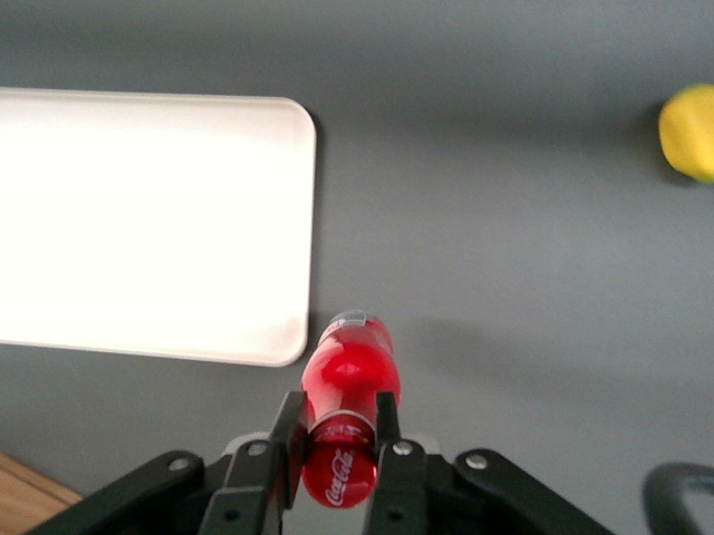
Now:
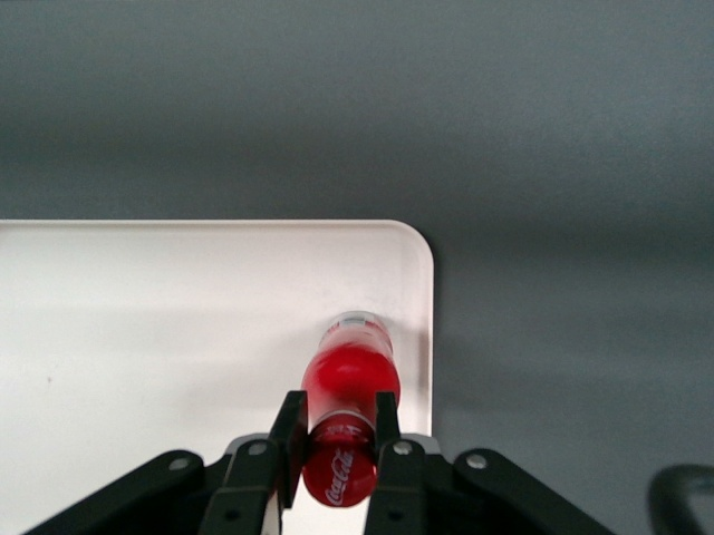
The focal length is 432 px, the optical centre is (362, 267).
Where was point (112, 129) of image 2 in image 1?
[74, 19]
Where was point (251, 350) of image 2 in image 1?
[180, 199]
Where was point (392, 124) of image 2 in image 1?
[291, 24]
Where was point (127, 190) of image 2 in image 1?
[88, 70]
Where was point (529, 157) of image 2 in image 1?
[396, 55]
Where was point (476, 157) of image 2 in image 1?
[355, 53]
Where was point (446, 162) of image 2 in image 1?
[332, 56]
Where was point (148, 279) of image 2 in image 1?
[104, 141]
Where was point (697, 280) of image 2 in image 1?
[519, 157]
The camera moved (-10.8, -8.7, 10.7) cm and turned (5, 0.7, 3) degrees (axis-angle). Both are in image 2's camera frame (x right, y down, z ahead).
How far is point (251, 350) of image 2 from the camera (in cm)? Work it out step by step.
In image 1: (180, 199)
Lens distortion: small
Without the rotation = (180, 199) rotated by (-5, -0.7, -3) degrees = (173, 247)
Shift in y = 247 - 350 = -103 px
Pixels from centre = 247 - 267 = -20 px
Depth = (focal length * move down - pixels from centre * move ahead) / shift = (432 * (-8.7) - (-20) * 10.7) / (-103) = (-3758.4 - (-214)) / (-103) = -3544.4 / (-103) = 34.4 cm
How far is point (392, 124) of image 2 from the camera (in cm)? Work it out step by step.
In image 1: (291, 24)
Lens distortion: small
Without the rotation = (291, 24) rotated by (-5, -0.7, -3) degrees = (278, 75)
Shift in x = 278 - 392 = -114 px
Pixels from centre = 278 - 362 = -84 px
Depth = (focal length * move right - pixels from centre * move ahead) / shift = (432 * (-10.8) - (-84) * 10.7) / (-114) = (-4665.6 - (-898.8)) / (-114) = -3766.8 / (-114) = 33.0 cm
